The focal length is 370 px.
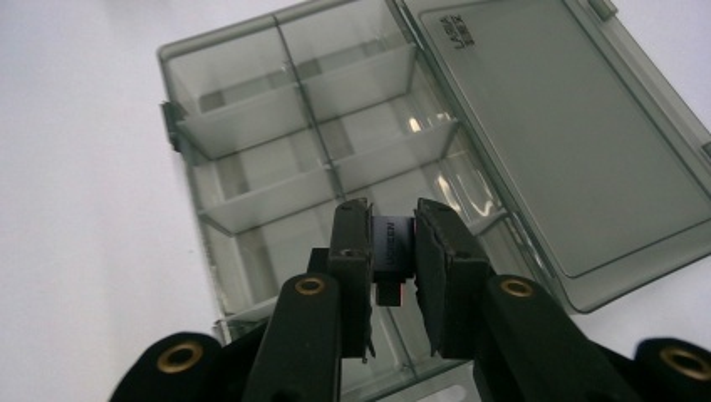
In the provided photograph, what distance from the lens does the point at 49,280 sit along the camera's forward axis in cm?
19.6

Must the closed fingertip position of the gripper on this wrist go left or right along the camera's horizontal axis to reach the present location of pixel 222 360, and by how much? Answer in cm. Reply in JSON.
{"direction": "left", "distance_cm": 3.0}

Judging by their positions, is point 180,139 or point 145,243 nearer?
point 180,139

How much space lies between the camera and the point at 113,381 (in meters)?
0.179

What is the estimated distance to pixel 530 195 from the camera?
198mm

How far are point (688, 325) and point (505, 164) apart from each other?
0.118m

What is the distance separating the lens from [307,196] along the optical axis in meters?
0.187

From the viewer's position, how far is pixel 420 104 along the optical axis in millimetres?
221

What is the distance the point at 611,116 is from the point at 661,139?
0.096 ft

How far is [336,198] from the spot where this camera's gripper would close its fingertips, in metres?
0.094

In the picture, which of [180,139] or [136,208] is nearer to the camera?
[180,139]

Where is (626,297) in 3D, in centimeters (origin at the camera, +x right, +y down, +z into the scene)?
(13.9, 5.0, 18.5)

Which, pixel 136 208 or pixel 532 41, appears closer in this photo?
pixel 136 208

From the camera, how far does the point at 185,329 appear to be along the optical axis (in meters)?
0.185

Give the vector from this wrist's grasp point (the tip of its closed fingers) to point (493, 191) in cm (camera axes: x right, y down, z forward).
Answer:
(5.6, -1.1, 5.9)

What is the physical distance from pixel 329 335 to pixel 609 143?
21.9 cm

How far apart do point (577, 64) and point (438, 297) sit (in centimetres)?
21.9

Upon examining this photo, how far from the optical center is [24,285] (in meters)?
0.196

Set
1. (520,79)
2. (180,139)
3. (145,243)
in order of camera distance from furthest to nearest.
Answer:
(520,79), (145,243), (180,139)

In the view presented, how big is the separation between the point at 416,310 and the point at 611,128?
0.155 metres

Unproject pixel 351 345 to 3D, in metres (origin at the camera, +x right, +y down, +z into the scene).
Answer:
(-0.001, 0.030, 0.074)

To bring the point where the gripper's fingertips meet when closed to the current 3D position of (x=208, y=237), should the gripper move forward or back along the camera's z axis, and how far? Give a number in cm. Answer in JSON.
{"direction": "forward", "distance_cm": 5.1}

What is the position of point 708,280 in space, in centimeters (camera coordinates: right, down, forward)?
(18.2, 4.1, 18.7)

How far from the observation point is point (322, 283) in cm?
6.9

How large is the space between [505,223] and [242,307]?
13.7cm

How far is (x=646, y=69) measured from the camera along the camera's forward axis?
0.723 feet

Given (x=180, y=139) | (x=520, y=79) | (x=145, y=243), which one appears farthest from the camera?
(x=520, y=79)
